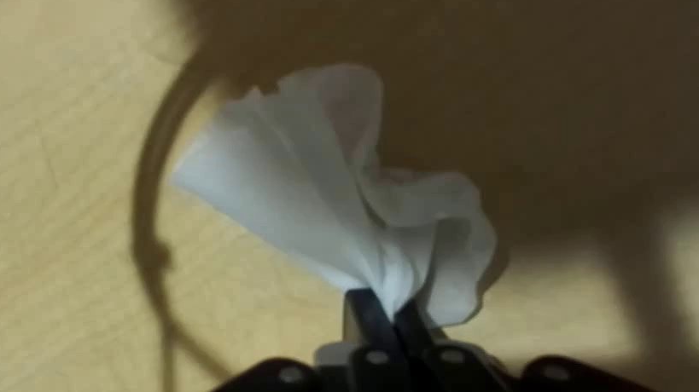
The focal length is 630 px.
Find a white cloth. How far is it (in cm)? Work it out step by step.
Position in the image: (301, 172)
Endpoints: (232, 100), (489, 266)
Size in the image = sqrt((489 - 232)^2 + (266 - 100)^2) = 306 px
Actual size: about 7.9 cm
Depth = focal length * actual size / size in the image = 630 * 7.9 / 306 = 16.3 cm
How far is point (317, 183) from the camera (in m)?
0.156
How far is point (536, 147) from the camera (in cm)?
15.4
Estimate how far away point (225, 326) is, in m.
0.202
